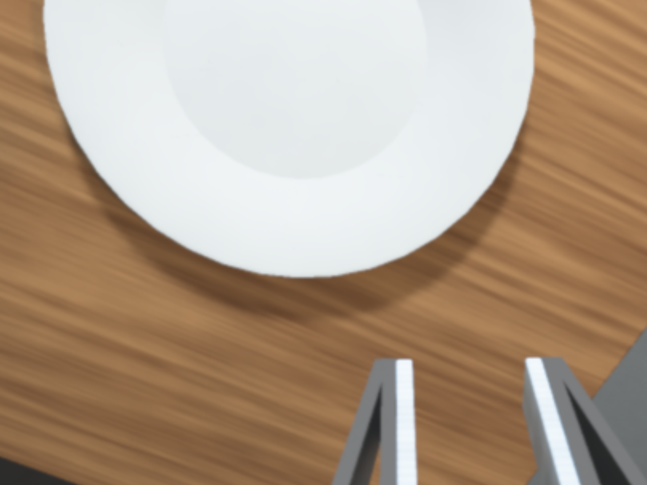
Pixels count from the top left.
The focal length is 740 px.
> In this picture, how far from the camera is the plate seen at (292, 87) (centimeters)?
about 34.3 centimeters
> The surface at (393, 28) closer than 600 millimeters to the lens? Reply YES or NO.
YES
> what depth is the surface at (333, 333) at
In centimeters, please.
about 40.8 centimeters
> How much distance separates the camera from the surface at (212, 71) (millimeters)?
about 345 millimeters
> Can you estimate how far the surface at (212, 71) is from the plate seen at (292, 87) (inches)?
about 1.5 inches
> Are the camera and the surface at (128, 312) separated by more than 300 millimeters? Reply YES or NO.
YES
